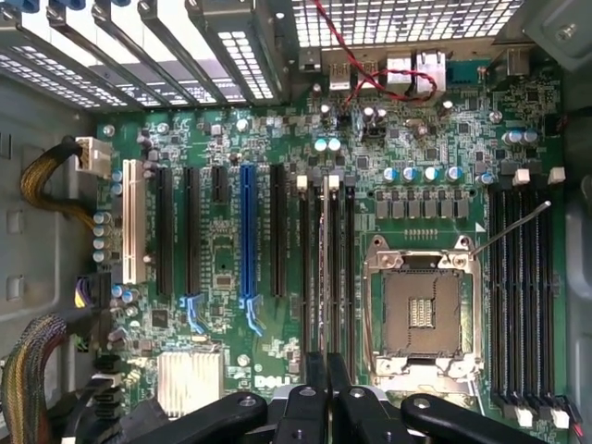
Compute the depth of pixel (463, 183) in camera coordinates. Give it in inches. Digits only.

9.5

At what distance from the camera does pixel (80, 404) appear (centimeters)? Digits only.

23.4

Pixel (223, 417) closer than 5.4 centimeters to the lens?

Nope

